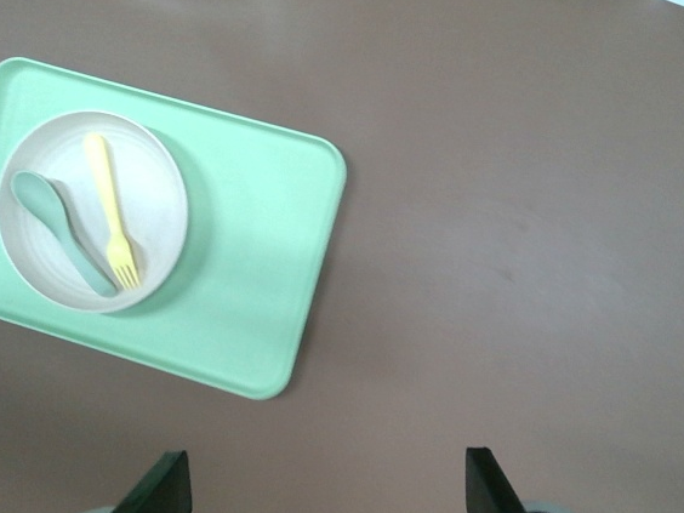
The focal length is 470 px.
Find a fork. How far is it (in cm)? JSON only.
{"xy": [118, 249], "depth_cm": 46.9}
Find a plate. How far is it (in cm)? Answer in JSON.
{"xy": [147, 178], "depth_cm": 46.9}
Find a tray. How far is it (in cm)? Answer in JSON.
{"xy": [223, 324], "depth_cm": 47.3}
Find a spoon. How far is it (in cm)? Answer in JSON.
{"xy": [36, 194], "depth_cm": 46.4}
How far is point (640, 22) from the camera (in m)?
0.430
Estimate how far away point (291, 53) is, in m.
0.457
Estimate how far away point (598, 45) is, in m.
0.434
